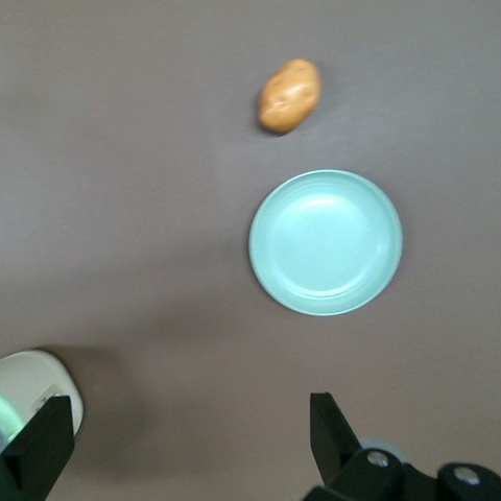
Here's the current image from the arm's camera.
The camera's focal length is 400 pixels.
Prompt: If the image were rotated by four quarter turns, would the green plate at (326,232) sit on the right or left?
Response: right

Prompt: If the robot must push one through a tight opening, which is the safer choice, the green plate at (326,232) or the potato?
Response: the potato

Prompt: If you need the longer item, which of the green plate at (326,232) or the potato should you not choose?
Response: the potato

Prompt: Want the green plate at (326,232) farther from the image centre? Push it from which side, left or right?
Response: left

